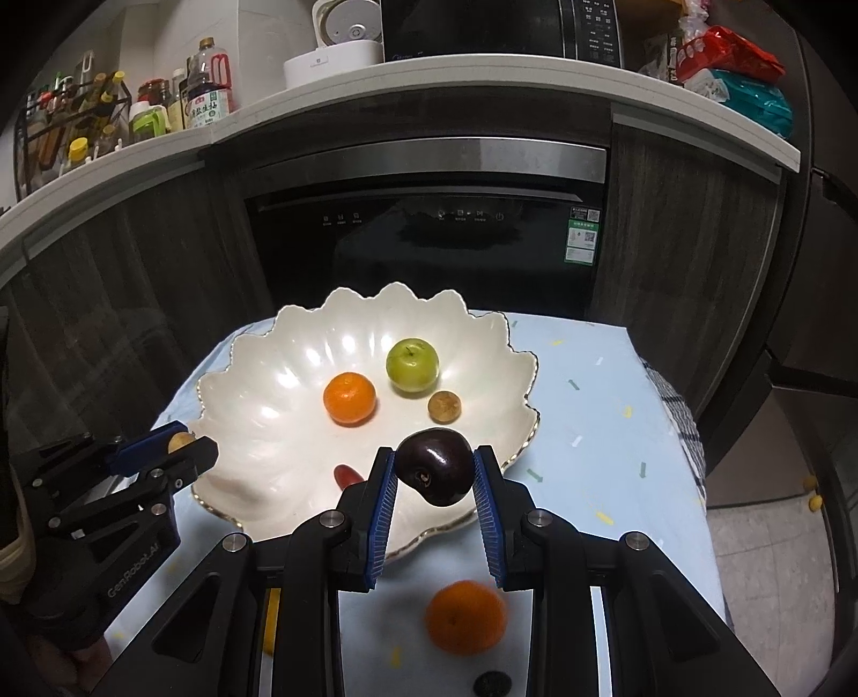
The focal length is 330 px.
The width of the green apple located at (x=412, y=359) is 4.7 centimeters.
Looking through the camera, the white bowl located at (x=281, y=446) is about 26.4 centimeters away.
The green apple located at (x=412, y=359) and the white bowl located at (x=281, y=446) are 14.0 centimeters apart.
